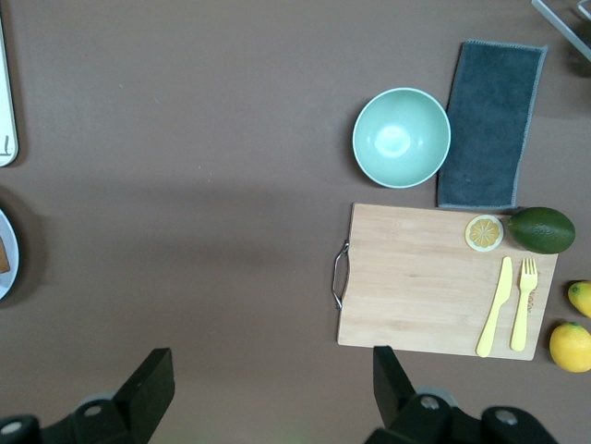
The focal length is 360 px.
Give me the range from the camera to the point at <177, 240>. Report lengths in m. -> 0.571m, roughly.
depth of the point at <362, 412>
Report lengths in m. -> That's 0.628m.
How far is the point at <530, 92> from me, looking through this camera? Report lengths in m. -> 0.518m, roughly.
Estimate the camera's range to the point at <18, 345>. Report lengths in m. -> About 0.611m.
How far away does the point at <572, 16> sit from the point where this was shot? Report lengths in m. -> It's about 0.504m away.
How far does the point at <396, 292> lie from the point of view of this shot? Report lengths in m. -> Maybe 0.573m.
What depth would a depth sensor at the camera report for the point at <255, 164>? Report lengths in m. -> About 0.546m.
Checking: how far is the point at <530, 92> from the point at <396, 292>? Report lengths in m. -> About 0.357m, straight-line.
